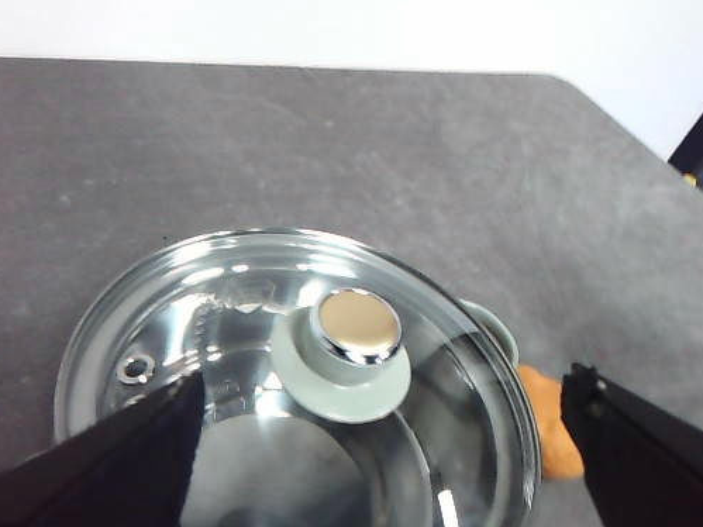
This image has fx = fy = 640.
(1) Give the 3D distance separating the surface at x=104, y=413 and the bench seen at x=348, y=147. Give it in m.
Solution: 0.525 m
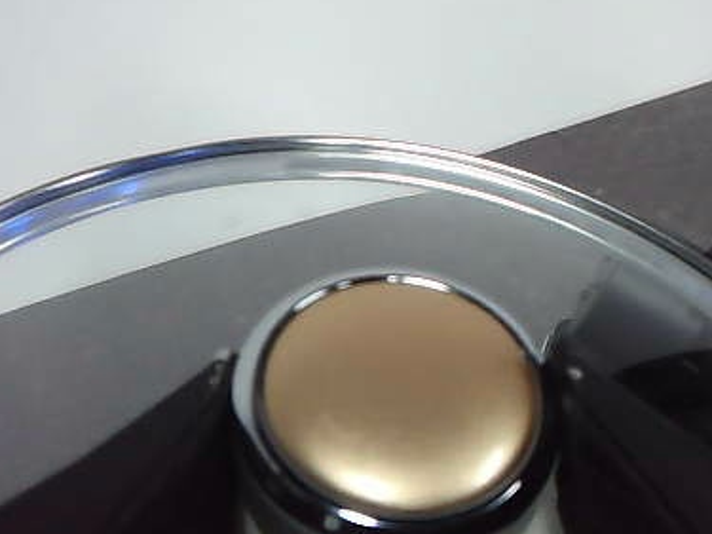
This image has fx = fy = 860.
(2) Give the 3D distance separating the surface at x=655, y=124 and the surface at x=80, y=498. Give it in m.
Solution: 0.996 m
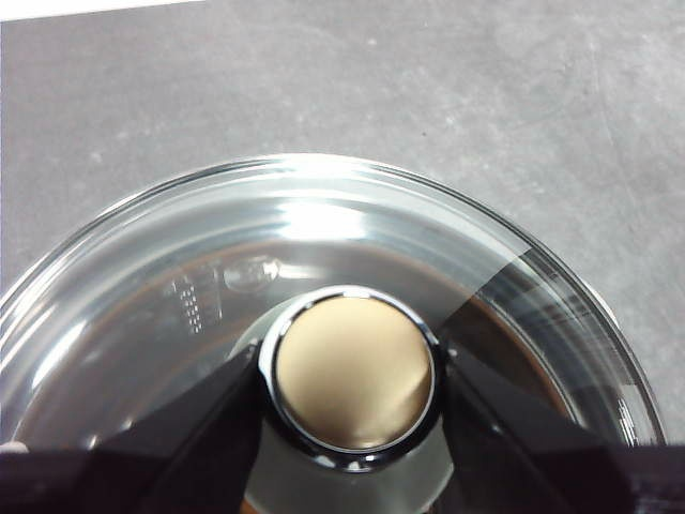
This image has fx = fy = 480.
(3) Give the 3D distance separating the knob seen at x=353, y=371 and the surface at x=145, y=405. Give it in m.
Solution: 0.111 m
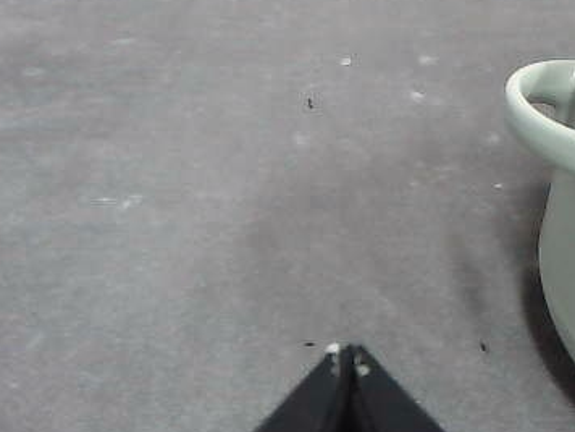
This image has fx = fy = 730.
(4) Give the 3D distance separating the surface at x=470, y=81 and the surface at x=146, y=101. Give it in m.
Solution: 0.235 m
